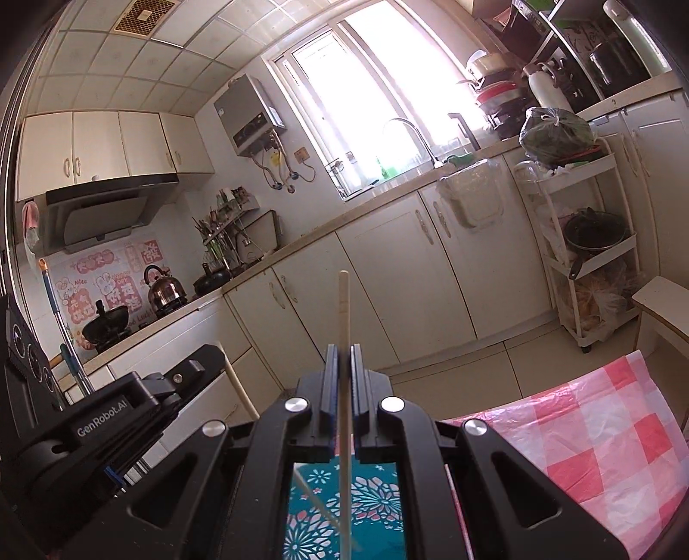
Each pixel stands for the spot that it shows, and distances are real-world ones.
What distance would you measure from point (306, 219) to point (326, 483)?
158.8 cm

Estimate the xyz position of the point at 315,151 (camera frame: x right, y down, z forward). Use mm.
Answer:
(-179, -838, 1459)

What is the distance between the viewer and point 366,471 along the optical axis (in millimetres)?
141

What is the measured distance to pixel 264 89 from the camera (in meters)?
1.368

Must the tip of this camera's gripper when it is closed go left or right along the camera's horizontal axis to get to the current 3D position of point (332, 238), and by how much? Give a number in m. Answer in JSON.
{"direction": "left", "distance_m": 0.050}

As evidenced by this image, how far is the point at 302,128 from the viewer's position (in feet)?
4.684

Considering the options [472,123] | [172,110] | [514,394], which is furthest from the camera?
[172,110]

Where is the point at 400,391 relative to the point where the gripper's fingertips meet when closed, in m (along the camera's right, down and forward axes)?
(0.242, 0.411, 0.950)

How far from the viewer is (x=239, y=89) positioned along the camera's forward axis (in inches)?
50.27

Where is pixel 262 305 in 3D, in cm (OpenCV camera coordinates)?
(-40.7, 8.3, 128.3)

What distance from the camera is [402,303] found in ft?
3.461

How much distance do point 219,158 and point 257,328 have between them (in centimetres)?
130.6

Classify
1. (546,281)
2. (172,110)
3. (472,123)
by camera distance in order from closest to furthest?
(546,281), (472,123), (172,110)

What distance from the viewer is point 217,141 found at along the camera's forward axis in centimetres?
161.3

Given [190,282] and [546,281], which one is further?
[190,282]

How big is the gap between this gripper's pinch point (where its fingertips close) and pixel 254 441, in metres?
0.074

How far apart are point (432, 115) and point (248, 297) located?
1.441 m

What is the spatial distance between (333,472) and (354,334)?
3.394 ft

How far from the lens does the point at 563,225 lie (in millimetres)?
675

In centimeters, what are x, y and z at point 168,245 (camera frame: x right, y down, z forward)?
(-127.2, -31.6, 159.6)

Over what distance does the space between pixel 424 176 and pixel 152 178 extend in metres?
1.402

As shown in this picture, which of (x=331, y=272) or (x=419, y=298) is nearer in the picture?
(x=419, y=298)

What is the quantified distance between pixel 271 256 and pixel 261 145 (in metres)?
0.850

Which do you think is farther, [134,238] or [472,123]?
[134,238]

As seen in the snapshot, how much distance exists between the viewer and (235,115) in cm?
134.8

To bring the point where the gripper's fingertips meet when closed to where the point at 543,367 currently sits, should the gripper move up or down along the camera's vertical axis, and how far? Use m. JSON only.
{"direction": "down", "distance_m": 0.243}

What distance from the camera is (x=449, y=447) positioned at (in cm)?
6.3
